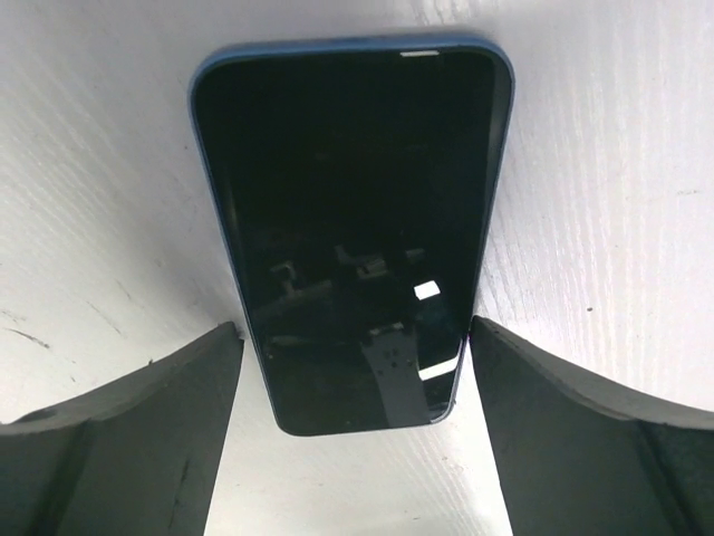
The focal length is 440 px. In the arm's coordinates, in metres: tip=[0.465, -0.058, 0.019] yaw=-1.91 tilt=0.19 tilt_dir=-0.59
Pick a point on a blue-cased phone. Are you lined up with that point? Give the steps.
Blue-cased phone: pixel (346, 201)
Going straight down, the gripper lands at: (354, 325)
Offset right in the picture ≈ -0.002 m
Offset up in the picture ≈ 0.053 m
Picture right, in the arm's axes = (cos(yaw), sin(yaw)) = (cos(-1.91), sin(-1.91)) = (-0.333, -0.943)
Picture up, in the arm's axes = (-sin(yaw), cos(yaw)) = (0.943, -0.333)
Move = offset right · picture right + offset up · picture up = -0.002 · (-0.333, -0.943) + 0.053 · (0.943, -0.333) = (0.051, -0.016) m
Target = tip + move = (0.465, -0.058) + (0.051, -0.016) = (0.516, -0.074) m
Length of the move = √(0.051² + (-0.016)²) = 0.053 m
Lined up (within 0.02 m)? 0.053 ≥ 0.02, so no
